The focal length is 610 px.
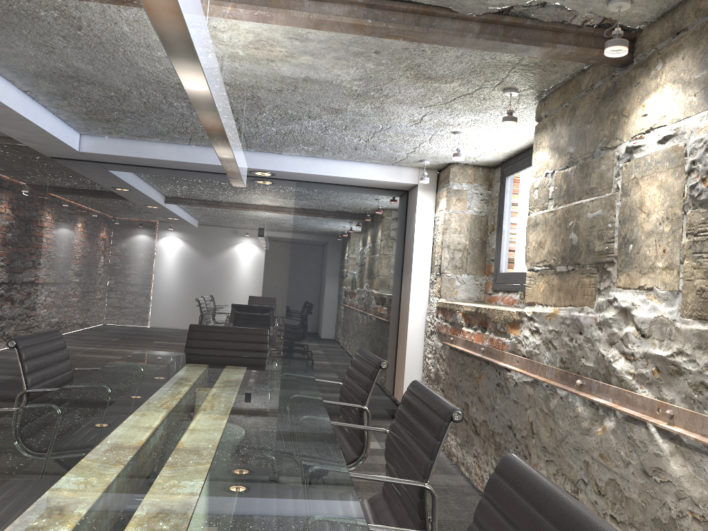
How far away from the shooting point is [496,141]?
4020 mm

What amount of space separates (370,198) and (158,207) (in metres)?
1.82

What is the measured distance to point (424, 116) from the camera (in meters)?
3.57

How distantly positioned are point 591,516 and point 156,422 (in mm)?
1242

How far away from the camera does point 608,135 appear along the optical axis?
240cm

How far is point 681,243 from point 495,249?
2.71m

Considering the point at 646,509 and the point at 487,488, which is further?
the point at 646,509

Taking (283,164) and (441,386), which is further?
(283,164)

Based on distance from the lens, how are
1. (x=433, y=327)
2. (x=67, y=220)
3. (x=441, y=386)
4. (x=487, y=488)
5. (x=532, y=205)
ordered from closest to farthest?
1. (x=487, y=488)
2. (x=532, y=205)
3. (x=441, y=386)
4. (x=433, y=327)
5. (x=67, y=220)

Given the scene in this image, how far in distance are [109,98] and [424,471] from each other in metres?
3.10

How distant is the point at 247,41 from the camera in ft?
8.65

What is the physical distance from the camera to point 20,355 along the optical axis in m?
2.34

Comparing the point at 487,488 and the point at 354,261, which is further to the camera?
the point at 354,261

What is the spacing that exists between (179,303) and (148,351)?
2026 mm

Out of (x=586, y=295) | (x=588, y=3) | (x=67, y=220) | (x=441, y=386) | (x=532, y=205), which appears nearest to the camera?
(x=588, y=3)

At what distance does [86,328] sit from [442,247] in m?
3.02

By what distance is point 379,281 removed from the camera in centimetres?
540

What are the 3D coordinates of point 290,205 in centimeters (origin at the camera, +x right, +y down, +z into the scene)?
(-56, -52, 534)

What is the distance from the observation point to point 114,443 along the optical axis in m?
1.49

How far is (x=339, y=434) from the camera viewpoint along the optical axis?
2.84 metres

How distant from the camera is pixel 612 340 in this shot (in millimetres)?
2242

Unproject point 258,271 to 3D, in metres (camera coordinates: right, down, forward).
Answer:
(-0.83, 0.05, 5.30)

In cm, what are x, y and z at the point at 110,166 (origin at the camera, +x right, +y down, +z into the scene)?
(-206, -84, 517)
